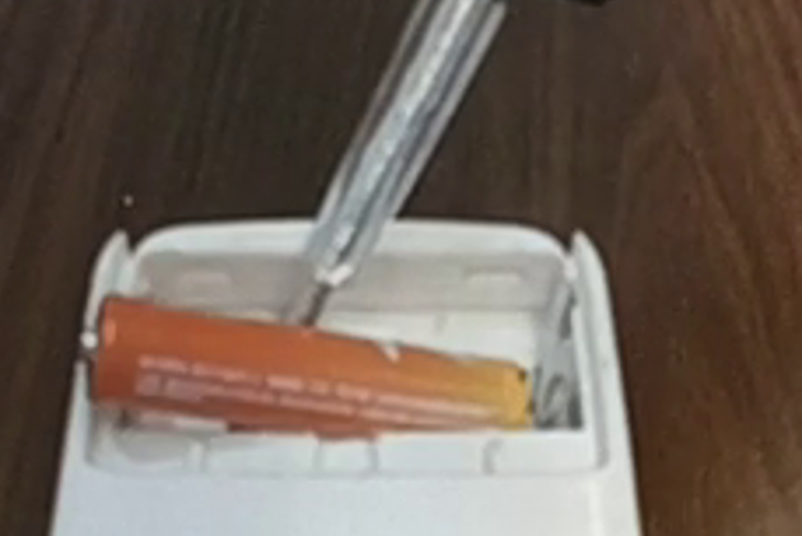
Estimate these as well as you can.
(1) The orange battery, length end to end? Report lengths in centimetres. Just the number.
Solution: 4.2
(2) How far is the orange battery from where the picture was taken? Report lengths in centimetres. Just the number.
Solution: 10.9
